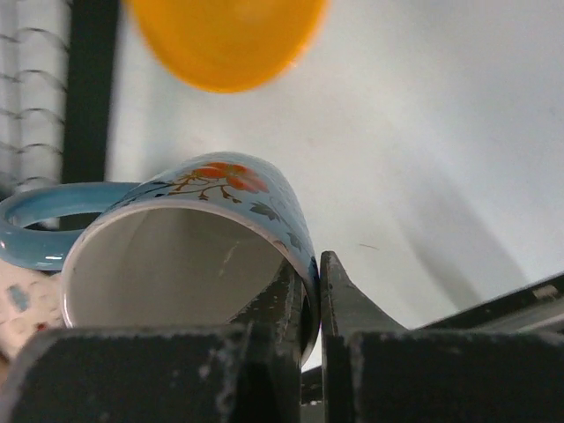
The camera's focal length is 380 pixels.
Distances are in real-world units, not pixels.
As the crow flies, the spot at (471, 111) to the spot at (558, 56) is 2.2 inches.
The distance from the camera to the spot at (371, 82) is 10.3 inches.
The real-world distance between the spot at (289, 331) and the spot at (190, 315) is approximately 3.4 inches.
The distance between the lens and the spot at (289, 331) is 3.2 inches.
